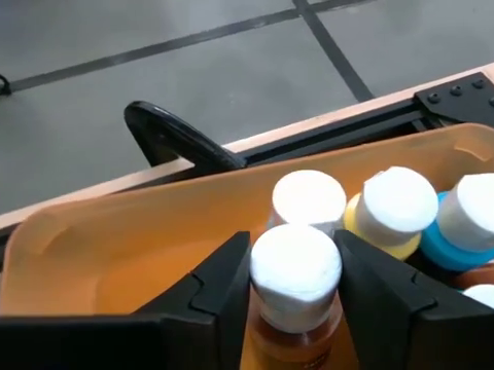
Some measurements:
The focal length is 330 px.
Input: To pick up the white cap seen at (295, 256), how wide is it across? (in mm) Just the number.
Output: 24
Input: Is the white cap seen at (295, 256) nearer the camera than the small paint bottle seen at (392, 210), or is it the reverse?
Output: white cap
